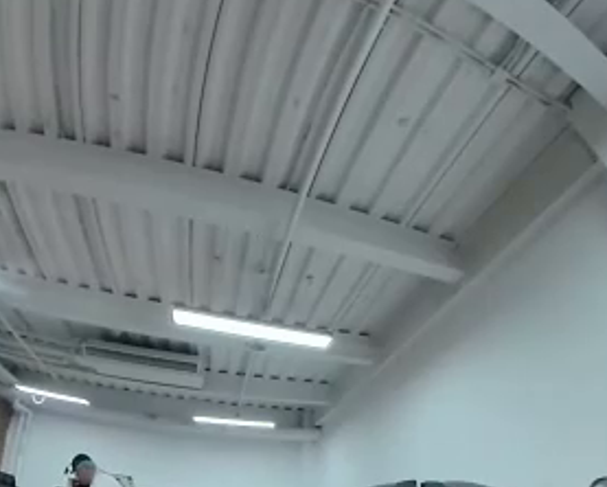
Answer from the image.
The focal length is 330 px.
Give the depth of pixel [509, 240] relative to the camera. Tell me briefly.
From the viewpoint of this photo, pixel [509, 240] is 2.03 meters away.

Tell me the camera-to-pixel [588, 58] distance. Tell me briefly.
Relative to the camera, pixel [588, 58] sits at a depth of 1.12 meters.

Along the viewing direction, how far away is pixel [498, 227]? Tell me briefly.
Measured from the camera, pixel [498, 227] is 2.18 meters away.

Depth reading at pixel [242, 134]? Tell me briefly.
The range from the camera to pixel [242, 134] is 2.18 meters.

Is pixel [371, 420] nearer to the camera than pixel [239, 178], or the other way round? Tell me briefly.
Looking at pixel [239, 178] and pixel [371, 420], what sits nearer the lens is pixel [239, 178].

